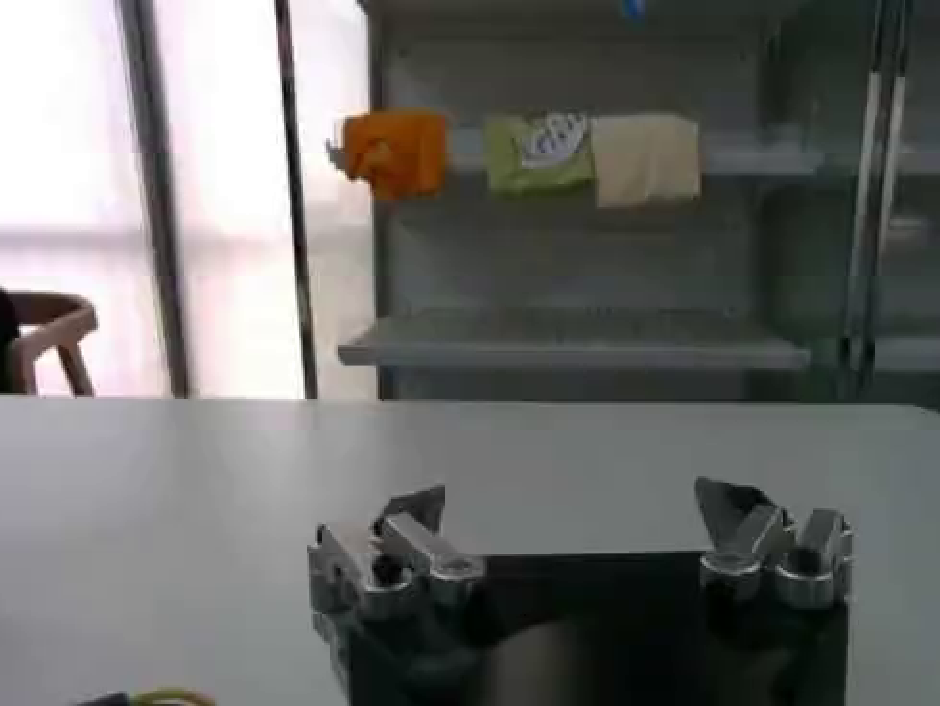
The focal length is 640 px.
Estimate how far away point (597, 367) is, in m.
1.199
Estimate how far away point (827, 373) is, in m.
1.172
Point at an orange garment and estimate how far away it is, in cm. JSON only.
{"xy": [392, 139], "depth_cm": 111.6}
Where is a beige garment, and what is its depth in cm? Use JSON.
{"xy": [643, 146], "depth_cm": 112.7}
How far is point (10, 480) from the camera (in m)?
0.469
